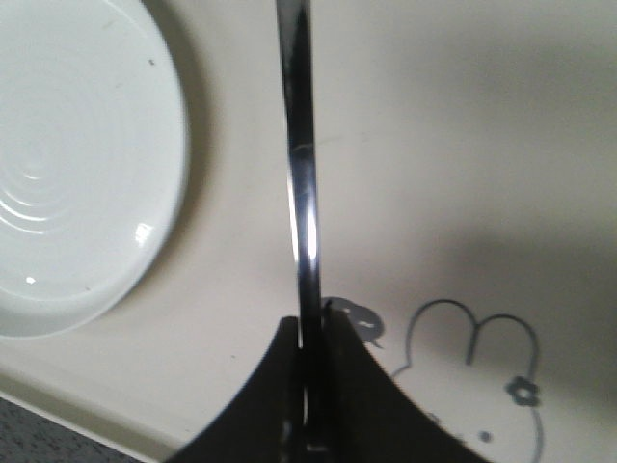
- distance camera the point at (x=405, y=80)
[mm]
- Approx. 195 mm
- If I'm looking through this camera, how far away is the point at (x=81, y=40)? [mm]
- Approx. 233 mm
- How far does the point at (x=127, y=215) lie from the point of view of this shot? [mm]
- Approx. 225 mm
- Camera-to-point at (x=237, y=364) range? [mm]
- Approx. 214 mm
